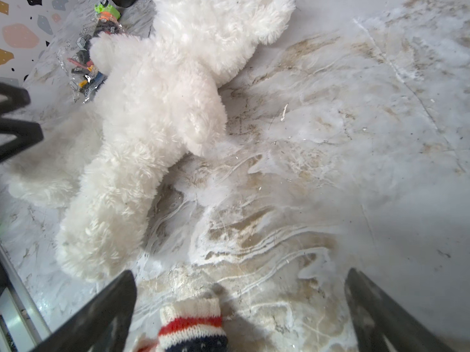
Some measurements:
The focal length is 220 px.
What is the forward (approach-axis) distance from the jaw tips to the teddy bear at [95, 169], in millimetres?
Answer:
100 millimetres
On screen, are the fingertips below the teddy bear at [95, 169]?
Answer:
yep
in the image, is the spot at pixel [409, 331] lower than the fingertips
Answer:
yep
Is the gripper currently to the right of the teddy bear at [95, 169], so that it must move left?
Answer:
yep
